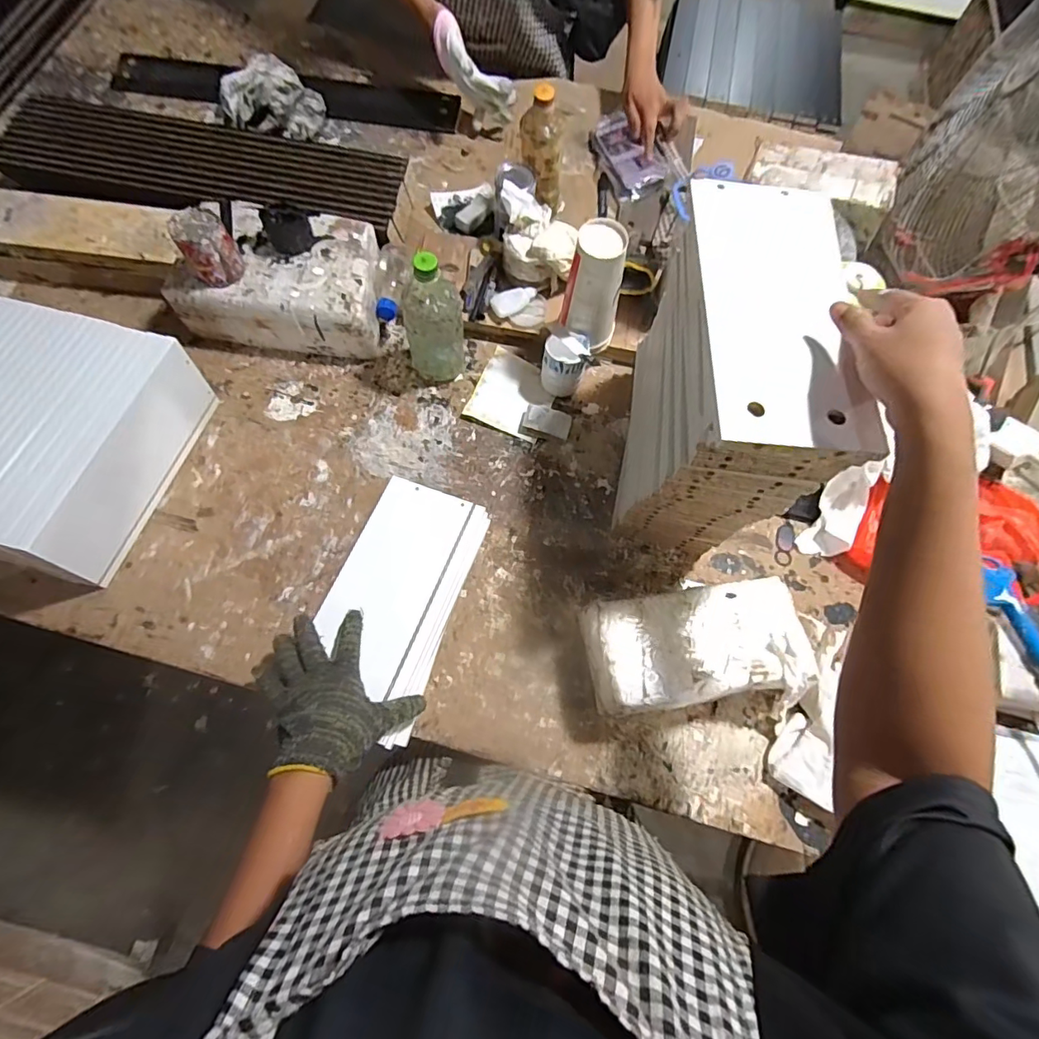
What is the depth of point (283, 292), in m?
0.731
